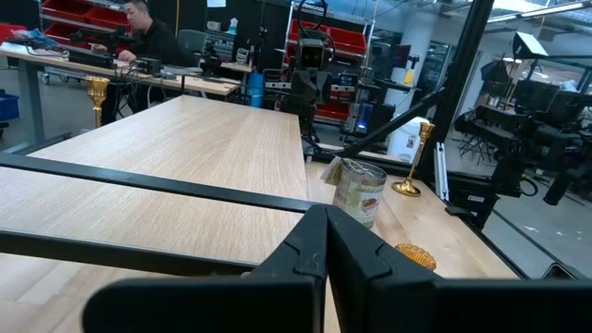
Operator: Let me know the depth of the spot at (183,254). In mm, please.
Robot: The depth is 141 mm.
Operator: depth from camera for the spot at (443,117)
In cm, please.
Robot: The depth is 73.5 cm.
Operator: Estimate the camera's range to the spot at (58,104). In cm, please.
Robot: The camera is 321.2 cm from the spot at (58,104).
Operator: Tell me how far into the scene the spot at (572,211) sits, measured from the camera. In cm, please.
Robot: I'd say 362.9 cm.
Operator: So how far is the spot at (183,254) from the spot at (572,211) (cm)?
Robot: Somewhere around 489.8 cm.
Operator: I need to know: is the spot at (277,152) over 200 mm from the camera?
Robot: yes
